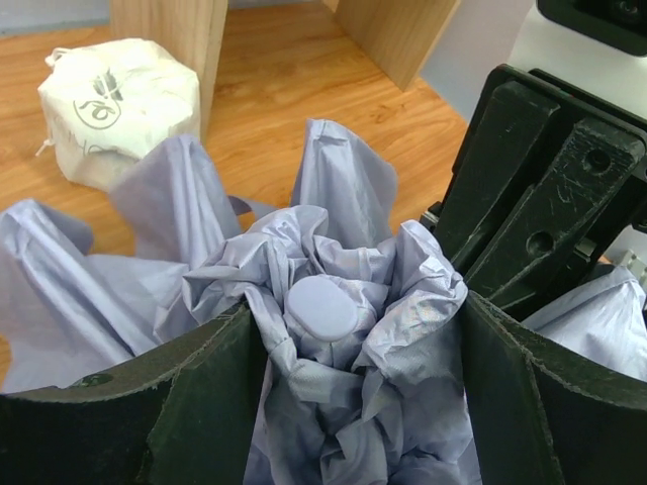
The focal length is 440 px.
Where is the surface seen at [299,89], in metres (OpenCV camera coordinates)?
(-0.033, -0.226, 0.652)

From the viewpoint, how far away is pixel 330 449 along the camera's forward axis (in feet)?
0.46

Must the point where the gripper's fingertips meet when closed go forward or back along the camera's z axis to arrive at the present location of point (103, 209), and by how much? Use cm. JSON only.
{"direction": "forward", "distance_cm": 30.2}

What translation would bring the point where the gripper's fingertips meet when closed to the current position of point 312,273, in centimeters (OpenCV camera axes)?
(-1.7, -0.8, 0.2)

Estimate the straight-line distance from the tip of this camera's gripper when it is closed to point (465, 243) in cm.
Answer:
4.4

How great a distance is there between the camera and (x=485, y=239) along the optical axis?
15.8 cm

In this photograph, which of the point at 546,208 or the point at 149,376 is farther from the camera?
the point at 546,208

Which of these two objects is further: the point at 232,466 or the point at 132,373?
the point at 232,466

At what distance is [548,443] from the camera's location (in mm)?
72

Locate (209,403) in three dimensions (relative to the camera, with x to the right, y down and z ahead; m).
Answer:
(-0.023, 0.033, 0.092)

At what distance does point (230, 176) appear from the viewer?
524mm

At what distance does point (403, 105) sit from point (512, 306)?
615 mm

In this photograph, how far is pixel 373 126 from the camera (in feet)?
2.17

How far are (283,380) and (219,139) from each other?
461 millimetres

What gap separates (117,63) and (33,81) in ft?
0.51

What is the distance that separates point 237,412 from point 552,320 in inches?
4.67

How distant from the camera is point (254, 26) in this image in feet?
2.29

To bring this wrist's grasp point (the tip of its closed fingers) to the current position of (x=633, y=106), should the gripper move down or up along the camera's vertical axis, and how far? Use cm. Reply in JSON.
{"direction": "up", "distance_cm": 6.4}

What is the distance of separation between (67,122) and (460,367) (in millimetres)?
390

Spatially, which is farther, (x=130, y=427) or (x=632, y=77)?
(x=632, y=77)

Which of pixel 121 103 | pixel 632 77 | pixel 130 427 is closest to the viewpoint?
pixel 130 427

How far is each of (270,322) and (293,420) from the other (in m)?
0.04

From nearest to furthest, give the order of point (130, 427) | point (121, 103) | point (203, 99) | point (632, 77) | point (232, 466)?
point (130, 427)
point (232, 466)
point (632, 77)
point (121, 103)
point (203, 99)

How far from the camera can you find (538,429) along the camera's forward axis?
0.07 metres

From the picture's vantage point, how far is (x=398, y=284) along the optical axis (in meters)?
0.14

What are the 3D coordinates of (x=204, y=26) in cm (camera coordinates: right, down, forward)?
(-10.7, -19.6, 40.8)

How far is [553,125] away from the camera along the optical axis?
14.3 centimetres
